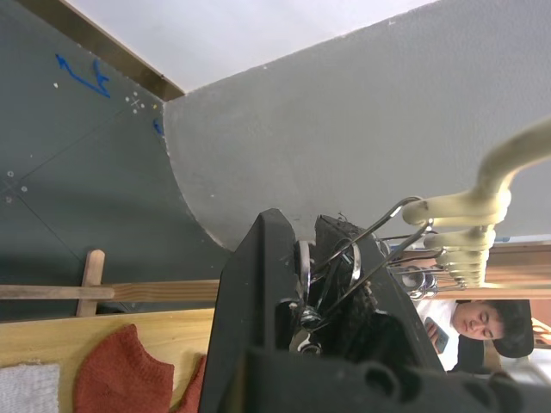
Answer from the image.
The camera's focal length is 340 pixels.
Q: depth of the spot at pixel x=173, y=329
A: 31.6 cm
Q: which one closer to camera, the spot at pixel x=309, y=54 or the spot at pixel x=269, y=231?
A: The spot at pixel x=269, y=231
Q: Please tell me the depth of the spot at pixel x=381, y=274 as seen from the camera.
A: 7.1 cm
Q: I'd like the distance from the camera to the spot at pixel x=192, y=382.
A: 33.5 cm
